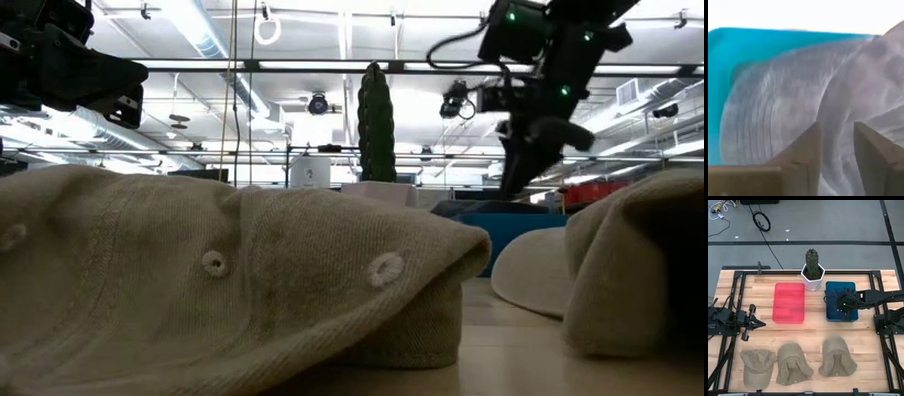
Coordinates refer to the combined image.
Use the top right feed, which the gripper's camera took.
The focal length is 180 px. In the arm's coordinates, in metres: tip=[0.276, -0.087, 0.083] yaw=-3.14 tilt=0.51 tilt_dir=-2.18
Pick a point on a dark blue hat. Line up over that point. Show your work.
Dark blue hat: at (829, 109)
Where the gripper would land: (827, 125)
Error right in the image ≈ 0.002 m
Error up in the image ≈ 0.012 m
Image right, in the arm's axes = (cos(yaw), sin(yaw)) = (cos(-3.14), sin(-3.14)) = (-1.000, -0.002)
Image up, in the arm's axes = (-sin(yaw), cos(yaw)) = (0.002, -1.000)
Move = error right * image right + error up * image up = 0.002 * (-1.000, -0.002) + 0.012 * (0.002, -1.000) = (-0.002, -0.012) m
New position = tip + move = (0.276, -0.087) + (-0.002, -0.012) = (0.274, -0.099) m
Distance to move = sqrt((-0.002)^2 + (-0.012)^2) = 0.012 m
Lined up before the move (within 0.02 m)? 0.012 < 0.02, so yes
